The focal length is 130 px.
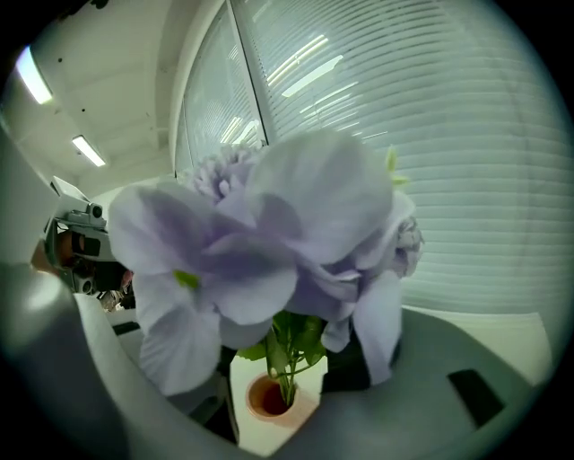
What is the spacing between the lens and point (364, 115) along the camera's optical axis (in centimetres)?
18.8

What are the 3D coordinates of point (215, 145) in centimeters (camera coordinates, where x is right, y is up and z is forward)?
(-38.6, 44.4, 63.1)

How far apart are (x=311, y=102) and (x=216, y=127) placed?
0.582 meters

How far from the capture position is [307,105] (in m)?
0.256

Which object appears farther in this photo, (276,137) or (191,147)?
(191,147)

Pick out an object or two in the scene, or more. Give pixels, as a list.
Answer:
- vase (268, 399)
- purple flowers (268, 234)

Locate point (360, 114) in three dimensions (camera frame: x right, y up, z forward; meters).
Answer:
(0.139, 0.209, 0.193)

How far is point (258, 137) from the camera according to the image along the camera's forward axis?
38.0 centimetres

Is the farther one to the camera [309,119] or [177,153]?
[177,153]

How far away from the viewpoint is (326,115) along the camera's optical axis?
23.8cm

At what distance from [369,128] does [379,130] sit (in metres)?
0.019

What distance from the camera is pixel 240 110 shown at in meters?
0.404

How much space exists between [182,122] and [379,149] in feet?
6.667

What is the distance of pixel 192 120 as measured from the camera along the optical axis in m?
0.860

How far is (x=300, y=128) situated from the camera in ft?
0.961

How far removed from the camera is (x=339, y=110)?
8.44 inches

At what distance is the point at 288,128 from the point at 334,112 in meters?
0.132

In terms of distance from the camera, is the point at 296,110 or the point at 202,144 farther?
the point at 202,144
